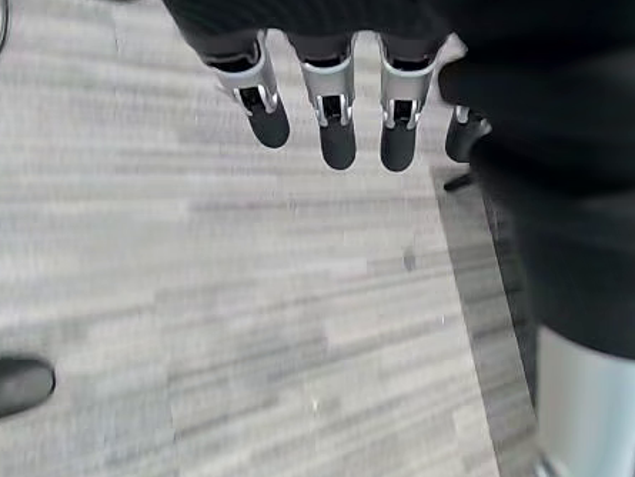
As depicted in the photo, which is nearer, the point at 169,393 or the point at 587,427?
the point at 587,427

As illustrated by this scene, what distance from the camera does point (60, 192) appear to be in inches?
23.86

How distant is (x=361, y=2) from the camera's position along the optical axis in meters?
0.07

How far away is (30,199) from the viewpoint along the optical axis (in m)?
0.59

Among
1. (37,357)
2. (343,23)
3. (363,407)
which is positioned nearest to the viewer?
(343,23)

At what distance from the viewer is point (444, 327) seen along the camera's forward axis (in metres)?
0.86

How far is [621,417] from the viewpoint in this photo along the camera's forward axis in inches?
2.79

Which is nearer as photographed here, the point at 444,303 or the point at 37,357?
the point at 37,357

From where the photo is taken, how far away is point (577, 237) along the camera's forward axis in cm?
5.6

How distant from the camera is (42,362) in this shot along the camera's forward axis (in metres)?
0.55

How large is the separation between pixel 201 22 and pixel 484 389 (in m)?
0.95

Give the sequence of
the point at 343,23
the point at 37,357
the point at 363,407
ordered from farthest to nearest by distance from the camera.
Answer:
1. the point at 363,407
2. the point at 37,357
3. the point at 343,23

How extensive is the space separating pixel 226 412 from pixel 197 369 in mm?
72

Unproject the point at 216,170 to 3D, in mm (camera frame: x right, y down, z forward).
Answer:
(-149, -102, 694)

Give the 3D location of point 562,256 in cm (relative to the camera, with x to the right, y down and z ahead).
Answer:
(3.5, 0.3, 6.0)

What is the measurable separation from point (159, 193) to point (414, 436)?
0.58m

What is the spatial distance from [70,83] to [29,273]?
249 millimetres

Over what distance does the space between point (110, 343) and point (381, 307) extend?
419 millimetres

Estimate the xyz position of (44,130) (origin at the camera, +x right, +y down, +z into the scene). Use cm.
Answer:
(-33.6, -13.6, 60.8)

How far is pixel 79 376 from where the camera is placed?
1.885 feet

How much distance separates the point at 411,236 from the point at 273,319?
32.5 cm

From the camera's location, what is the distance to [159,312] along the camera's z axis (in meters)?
0.62

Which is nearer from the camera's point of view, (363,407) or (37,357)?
(37,357)
